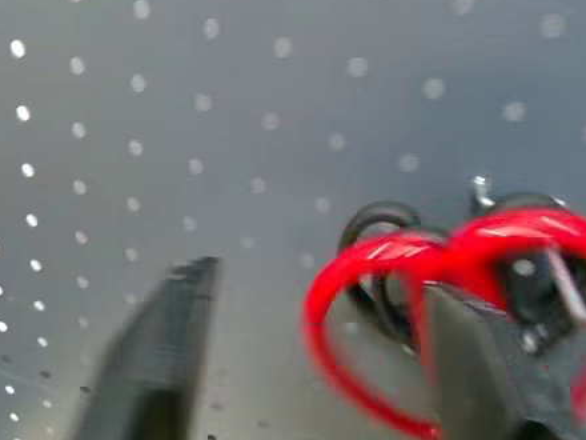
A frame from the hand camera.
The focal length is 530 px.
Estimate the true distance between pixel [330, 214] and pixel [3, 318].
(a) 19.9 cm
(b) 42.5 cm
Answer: a
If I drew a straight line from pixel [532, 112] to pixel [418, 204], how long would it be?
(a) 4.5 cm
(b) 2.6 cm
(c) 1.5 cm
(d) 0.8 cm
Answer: a
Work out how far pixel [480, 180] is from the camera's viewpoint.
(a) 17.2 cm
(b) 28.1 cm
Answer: a
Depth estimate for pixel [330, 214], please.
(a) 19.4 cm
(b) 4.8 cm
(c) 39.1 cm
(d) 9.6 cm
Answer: a
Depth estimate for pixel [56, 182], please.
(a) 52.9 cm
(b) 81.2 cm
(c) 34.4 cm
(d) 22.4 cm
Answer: d
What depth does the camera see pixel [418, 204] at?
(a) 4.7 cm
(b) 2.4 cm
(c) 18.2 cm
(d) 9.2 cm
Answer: c
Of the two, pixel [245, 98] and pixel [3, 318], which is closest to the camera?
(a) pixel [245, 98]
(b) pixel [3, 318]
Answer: a
